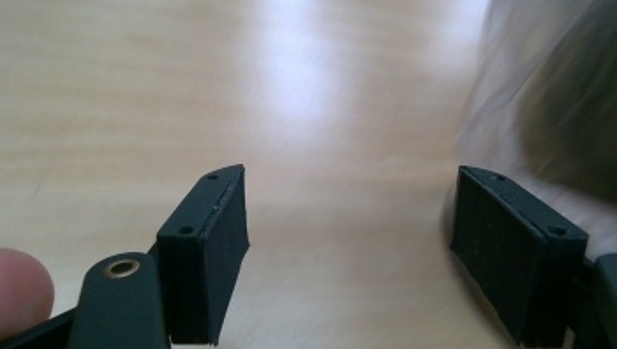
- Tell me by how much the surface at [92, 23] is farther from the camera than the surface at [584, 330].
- 17.9 cm
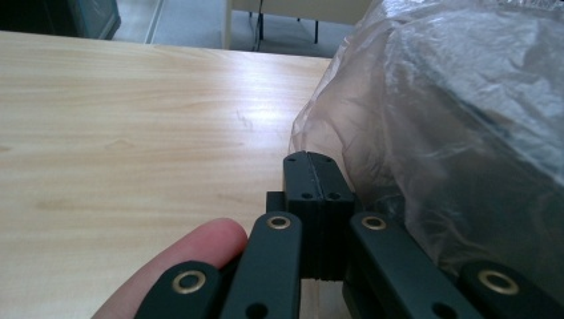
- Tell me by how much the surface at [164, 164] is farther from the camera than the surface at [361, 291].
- 15.7 cm
